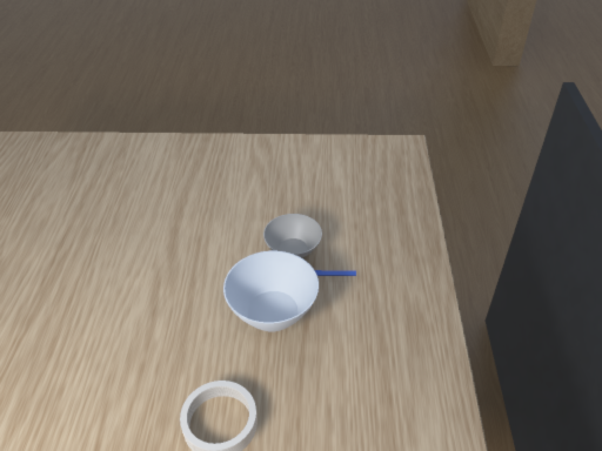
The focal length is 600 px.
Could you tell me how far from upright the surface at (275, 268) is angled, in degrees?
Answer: About 27°
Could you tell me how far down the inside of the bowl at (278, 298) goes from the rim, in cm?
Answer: About 5.6 cm
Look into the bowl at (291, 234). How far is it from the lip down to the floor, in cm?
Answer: About 3.4 cm
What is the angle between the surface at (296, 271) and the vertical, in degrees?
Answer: About 26°
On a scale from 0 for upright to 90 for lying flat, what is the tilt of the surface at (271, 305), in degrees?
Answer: About 90°
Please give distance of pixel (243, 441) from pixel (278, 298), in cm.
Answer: About 23.0 cm
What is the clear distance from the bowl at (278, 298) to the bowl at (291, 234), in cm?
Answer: About 2.2 cm
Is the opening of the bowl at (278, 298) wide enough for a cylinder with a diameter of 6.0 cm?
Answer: Yes
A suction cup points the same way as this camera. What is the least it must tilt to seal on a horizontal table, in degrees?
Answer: About 46°
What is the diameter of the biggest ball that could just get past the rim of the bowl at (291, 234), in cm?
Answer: About 8.9 cm
